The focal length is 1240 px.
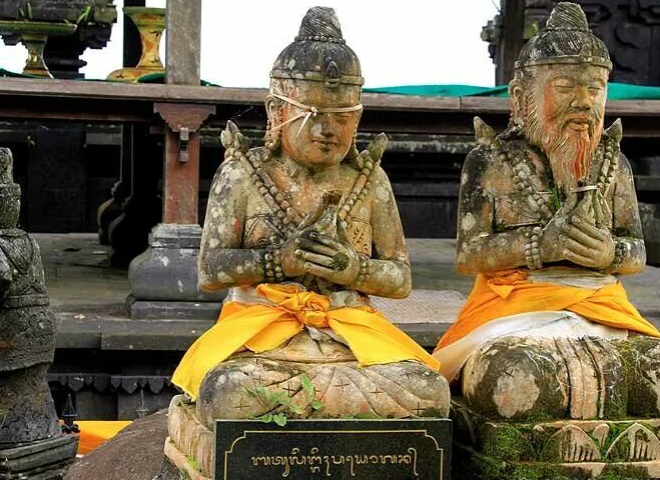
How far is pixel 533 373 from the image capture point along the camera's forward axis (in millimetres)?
4439

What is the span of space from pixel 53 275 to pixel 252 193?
5814 millimetres

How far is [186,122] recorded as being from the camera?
8117 mm

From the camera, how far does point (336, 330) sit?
4.46m

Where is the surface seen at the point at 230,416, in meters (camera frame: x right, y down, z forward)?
(-0.33, 0.60, 4.17)

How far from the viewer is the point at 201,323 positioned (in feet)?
25.7

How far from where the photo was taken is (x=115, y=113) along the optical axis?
859 centimetres

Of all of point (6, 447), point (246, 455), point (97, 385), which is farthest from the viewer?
point (97, 385)

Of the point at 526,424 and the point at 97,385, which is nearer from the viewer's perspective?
the point at 526,424

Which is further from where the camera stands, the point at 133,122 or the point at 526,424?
the point at 133,122

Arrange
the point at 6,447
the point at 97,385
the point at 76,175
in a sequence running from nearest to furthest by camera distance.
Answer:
the point at 6,447 → the point at 97,385 → the point at 76,175

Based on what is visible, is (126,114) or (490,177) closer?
(490,177)

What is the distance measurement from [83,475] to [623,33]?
35.2 ft

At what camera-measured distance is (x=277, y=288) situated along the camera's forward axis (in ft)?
14.9

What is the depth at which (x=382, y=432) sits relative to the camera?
425 cm

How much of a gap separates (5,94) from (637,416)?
17.0ft

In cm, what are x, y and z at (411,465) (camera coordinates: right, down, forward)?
(28, 78, 428)

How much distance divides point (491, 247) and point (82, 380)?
3.69 metres

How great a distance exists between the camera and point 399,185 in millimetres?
13245

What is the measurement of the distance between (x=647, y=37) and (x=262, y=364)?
36.7 feet

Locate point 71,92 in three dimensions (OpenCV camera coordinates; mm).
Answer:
(-1676, -958, 8035)

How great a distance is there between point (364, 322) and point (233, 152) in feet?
2.70

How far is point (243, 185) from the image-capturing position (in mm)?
4644
